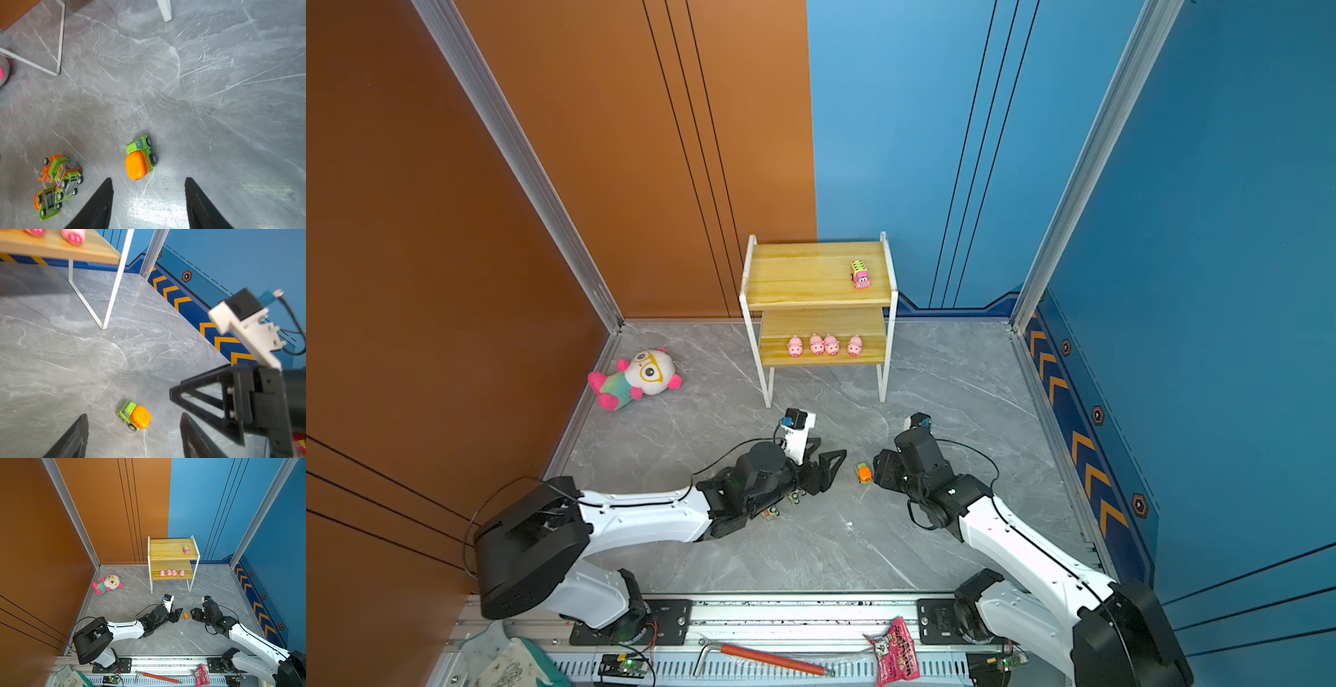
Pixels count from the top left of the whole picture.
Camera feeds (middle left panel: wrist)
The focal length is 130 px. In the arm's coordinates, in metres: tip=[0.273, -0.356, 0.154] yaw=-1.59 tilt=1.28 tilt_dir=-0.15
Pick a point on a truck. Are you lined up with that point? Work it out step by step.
Truck: at (135, 415)
Going straight down, the gripper lands at: (96, 453)
Error right in the image ≈ 0.044 m
Error up in the image ≈ 0.041 m
Image right, in the arm's axes = (cos(yaw), sin(yaw)) = (cos(-1.59), sin(-1.59)) = (-0.019, -1.000)
Image up, in the arm's axes = (-sin(yaw), cos(yaw)) = (1.000, -0.019)
Move = error right × image right + error up × image up = 0.044 × (-0.019, -1.000) + 0.041 × (1.000, -0.019) = (0.040, -0.045) m
New position = tip + move = (0.273, -0.356) + (0.040, -0.045) = (0.313, -0.401) m
Length of the move = √(0.040² + (-0.045)²) = 0.060 m
Lined up (within 0.02 m)? 0.060 ≥ 0.02, so no
